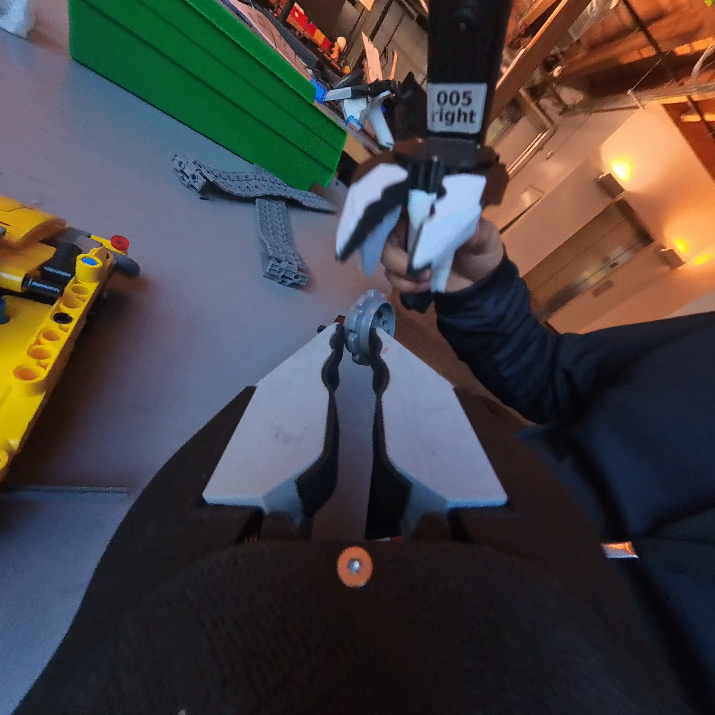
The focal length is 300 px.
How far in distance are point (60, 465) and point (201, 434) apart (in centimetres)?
8.1

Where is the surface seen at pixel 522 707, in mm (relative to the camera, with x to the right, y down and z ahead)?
(20, 43, 37)

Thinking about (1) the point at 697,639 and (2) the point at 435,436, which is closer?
(2) the point at 435,436

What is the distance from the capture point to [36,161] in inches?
7.58

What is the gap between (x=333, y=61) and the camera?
4.409 m

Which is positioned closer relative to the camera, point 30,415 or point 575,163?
point 30,415

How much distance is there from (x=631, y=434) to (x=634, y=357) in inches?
4.68

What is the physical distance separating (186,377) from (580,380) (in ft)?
1.287

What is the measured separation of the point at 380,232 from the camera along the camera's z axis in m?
0.203

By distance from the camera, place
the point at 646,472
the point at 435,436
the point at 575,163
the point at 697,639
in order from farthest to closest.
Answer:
the point at 575,163, the point at 646,472, the point at 697,639, the point at 435,436

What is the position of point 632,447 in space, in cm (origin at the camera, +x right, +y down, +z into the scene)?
(20.9, 6.9, 22.8)

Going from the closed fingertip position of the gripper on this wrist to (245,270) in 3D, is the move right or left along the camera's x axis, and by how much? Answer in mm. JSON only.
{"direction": "left", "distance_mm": 95}

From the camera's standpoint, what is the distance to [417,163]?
0.675 ft

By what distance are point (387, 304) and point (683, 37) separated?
18.799 feet

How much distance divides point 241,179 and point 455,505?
38.5cm

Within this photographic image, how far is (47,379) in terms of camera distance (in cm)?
9.4

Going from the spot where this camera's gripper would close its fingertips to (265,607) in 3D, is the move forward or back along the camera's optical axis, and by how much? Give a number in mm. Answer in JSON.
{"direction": "back", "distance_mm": 107}

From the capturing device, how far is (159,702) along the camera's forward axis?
0.123 feet

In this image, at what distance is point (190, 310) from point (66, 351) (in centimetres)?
8.9

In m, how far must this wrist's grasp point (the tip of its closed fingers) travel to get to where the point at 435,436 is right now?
0.085

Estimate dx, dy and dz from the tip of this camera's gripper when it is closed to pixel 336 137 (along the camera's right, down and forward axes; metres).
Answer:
(-0.027, -0.281, 0.251)

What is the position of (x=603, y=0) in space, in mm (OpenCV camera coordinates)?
(2412, -3495, 2937)

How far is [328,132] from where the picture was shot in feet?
1.298

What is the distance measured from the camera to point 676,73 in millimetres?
3654

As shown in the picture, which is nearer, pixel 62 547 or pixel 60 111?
pixel 62 547

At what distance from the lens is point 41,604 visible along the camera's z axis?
9.1 centimetres

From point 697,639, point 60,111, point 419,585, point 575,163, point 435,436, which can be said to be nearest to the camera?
point 419,585
